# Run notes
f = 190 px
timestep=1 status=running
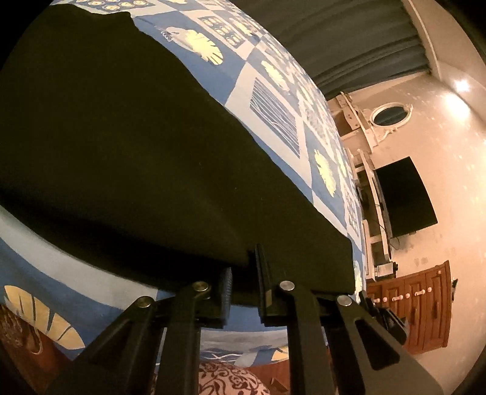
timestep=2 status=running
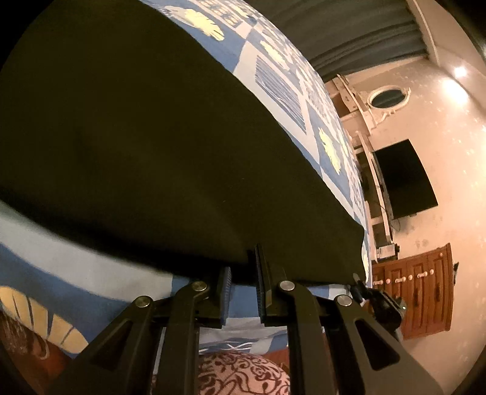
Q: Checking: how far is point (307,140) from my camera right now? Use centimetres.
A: 33.4
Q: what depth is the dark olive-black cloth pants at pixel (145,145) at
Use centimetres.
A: 9.0
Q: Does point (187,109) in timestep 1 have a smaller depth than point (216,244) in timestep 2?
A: No.
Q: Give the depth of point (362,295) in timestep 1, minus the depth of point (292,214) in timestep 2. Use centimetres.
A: 9.3
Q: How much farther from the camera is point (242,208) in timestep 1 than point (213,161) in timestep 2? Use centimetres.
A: 3.5
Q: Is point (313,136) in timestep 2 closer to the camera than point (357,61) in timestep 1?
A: Yes.
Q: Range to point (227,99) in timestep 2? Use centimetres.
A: 15.4
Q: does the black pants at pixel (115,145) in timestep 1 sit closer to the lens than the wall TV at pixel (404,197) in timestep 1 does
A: Yes.
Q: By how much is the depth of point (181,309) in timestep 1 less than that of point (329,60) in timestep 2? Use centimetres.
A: 202.2
